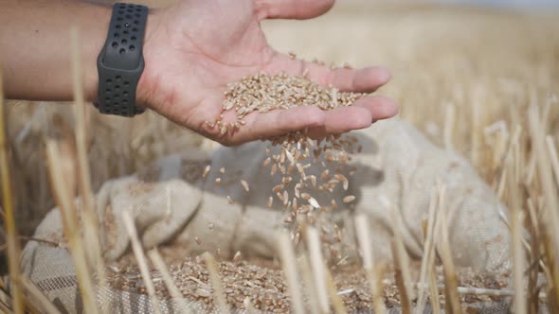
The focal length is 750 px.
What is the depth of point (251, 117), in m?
0.679
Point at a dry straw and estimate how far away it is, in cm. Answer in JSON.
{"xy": [83, 167], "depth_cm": 48.4}
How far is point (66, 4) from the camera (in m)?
0.693
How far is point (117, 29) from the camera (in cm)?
68.8
